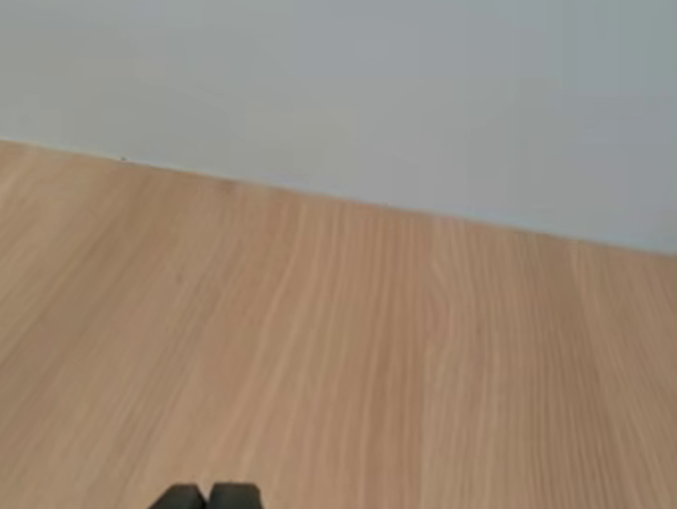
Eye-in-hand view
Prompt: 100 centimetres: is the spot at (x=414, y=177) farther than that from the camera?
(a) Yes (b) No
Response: (b)

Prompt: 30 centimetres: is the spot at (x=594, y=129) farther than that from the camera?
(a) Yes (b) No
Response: (a)

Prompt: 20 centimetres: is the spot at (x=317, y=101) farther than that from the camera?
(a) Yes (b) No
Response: (a)

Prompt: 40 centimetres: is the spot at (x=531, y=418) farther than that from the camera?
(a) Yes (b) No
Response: (b)

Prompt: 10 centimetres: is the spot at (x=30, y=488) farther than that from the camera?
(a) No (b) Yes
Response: (b)

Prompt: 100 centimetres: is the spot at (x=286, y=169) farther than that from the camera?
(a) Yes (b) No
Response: (b)

